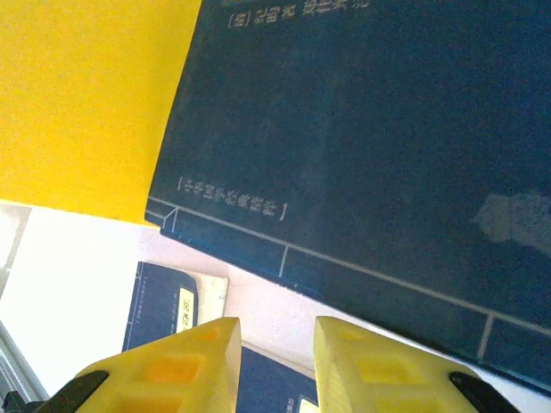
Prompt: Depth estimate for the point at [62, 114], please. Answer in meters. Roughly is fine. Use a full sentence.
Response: The range from the camera to the point at [62, 114] is 0.11 meters.

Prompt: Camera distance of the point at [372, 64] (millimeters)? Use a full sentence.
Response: The estimated depth of the point at [372, 64] from the camera is 92 millimeters.

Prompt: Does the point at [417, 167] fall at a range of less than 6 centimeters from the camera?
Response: no

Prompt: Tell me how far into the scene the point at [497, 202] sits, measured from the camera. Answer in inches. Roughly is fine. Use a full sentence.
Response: In this image, the depth of the point at [497, 202] is roughly 3 inches.

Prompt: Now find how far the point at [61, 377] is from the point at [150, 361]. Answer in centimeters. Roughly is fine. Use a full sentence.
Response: distance from the point at [150, 361] to the point at [61, 377] is roughly 49 centimeters

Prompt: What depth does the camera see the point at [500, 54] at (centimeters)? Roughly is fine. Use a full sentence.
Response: Looking through the camera, the point at [500, 54] is about 7 centimeters away.

